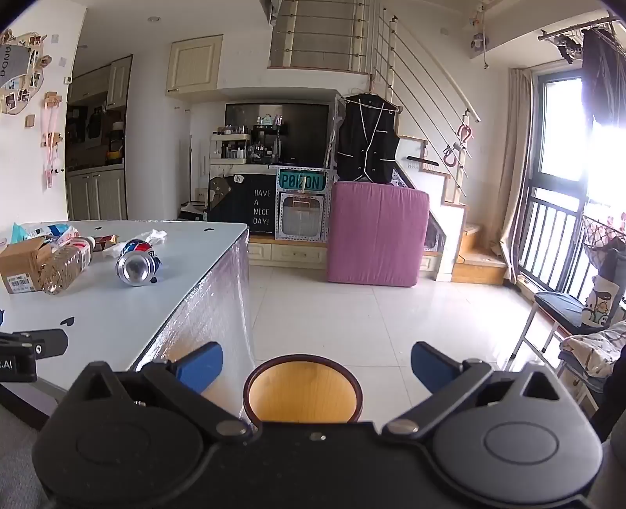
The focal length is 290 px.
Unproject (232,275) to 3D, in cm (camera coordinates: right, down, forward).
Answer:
(-20.5, 1.0, 66.2)

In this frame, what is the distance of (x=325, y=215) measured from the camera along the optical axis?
2.275m

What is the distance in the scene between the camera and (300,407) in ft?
2.322

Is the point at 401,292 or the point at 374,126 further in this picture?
the point at 401,292

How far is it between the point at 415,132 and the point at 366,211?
77.3cm

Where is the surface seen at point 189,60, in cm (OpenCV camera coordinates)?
(-106.8, -172.3, 174.5)

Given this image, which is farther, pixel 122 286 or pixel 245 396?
pixel 245 396

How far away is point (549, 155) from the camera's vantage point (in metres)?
2.003

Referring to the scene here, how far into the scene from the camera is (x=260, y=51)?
1.742 metres

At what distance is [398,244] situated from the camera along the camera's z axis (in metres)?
2.134

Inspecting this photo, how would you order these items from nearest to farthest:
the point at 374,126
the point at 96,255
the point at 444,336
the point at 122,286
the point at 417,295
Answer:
the point at 122,286 < the point at 96,255 < the point at 444,336 < the point at 374,126 < the point at 417,295

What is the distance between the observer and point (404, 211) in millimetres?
2061

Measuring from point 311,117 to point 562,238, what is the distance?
2.509m

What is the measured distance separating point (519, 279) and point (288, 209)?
226.5cm

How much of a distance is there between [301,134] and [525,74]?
7.927ft

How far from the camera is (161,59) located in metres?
1.716

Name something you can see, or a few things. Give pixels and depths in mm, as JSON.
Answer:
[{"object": "can", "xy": [137, 262], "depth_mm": 418}, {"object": "bin", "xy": [303, 391], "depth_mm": 693}]

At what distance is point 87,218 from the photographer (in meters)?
2.292
